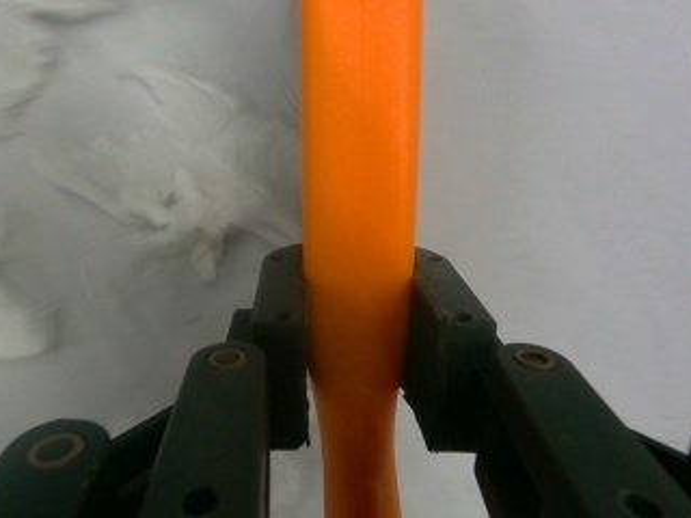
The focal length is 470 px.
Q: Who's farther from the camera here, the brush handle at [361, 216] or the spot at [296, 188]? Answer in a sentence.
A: That's the spot at [296, 188].
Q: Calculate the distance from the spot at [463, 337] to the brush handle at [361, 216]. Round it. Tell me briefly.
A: Around 3 cm.
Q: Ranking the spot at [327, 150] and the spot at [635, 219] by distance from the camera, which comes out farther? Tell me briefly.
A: The spot at [635, 219], I'd say.
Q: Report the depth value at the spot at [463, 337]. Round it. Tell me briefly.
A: Roughly 8 cm.
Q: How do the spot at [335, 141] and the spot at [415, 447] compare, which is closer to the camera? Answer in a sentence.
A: That's the spot at [335, 141].
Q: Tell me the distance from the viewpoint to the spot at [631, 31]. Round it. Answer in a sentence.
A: It's 16 cm away.
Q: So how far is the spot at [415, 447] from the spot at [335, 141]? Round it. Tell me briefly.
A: Around 12 cm, point to point.
